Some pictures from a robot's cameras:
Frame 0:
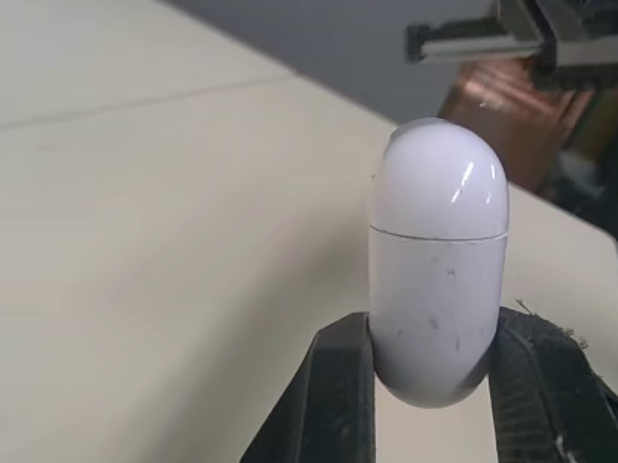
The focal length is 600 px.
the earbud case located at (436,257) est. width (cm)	1.9
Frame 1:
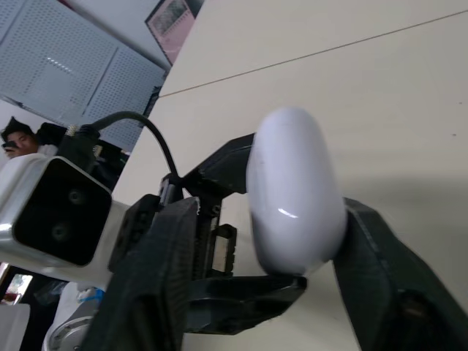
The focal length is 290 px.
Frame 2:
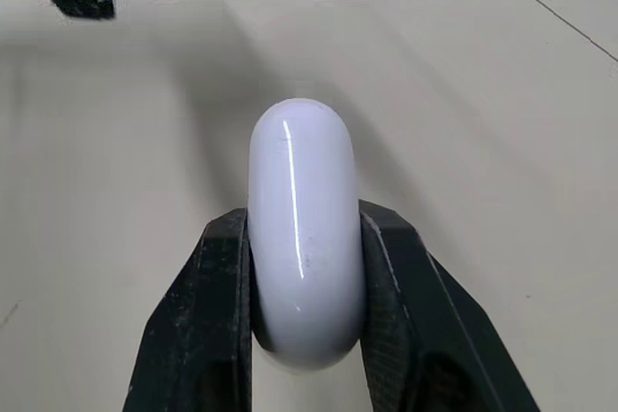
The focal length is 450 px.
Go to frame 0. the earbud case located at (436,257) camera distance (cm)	8.0
